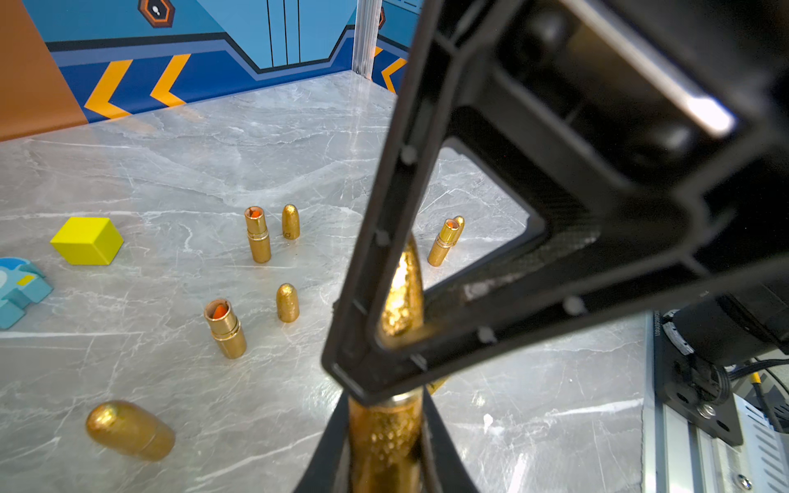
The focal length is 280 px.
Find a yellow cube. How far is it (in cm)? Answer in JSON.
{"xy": [88, 240], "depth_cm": 23.5}
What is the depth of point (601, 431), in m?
0.248
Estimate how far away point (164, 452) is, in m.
0.177
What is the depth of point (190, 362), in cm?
21.8
